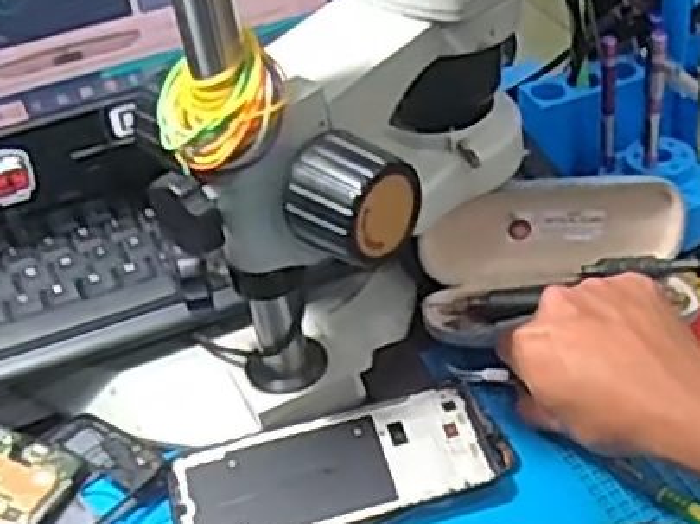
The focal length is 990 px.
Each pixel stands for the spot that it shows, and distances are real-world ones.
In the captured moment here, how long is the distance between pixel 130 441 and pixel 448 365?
17.5 cm

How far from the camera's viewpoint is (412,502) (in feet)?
1.576

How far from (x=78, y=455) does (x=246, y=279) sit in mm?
133

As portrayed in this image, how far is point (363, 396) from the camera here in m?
0.539

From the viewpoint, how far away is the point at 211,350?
556 mm

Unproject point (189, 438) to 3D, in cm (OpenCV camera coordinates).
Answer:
(-8.3, 9.4, 52.8)

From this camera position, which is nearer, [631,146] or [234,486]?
[234,486]

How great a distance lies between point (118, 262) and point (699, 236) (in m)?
0.345

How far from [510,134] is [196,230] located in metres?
0.195

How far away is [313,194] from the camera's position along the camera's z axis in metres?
0.429

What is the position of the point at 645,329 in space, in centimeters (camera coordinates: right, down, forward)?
(13.8, 3.1, 44.8)

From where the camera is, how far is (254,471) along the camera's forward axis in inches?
19.95

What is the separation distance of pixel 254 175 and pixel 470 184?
13.1 centimetres

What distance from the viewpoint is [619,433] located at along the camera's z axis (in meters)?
0.433

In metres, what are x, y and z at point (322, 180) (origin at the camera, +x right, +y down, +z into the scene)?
(-0.010, -0.033, 0.430)

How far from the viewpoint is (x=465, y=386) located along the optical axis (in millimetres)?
540

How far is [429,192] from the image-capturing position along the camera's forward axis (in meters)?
0.538

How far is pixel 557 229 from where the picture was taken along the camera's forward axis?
23.39 inches

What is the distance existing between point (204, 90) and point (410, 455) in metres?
0.201
